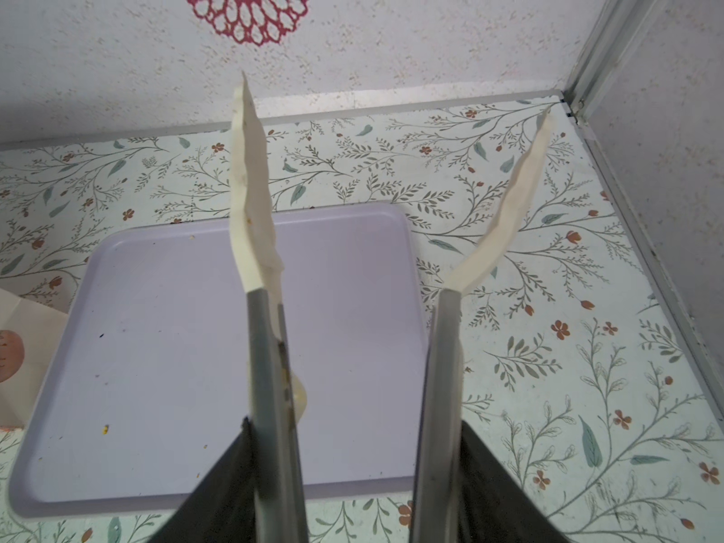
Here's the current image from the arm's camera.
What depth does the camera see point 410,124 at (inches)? 17 in
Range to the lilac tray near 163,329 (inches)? 13 in
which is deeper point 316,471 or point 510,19 Point 510,19
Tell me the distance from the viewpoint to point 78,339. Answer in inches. 13 in
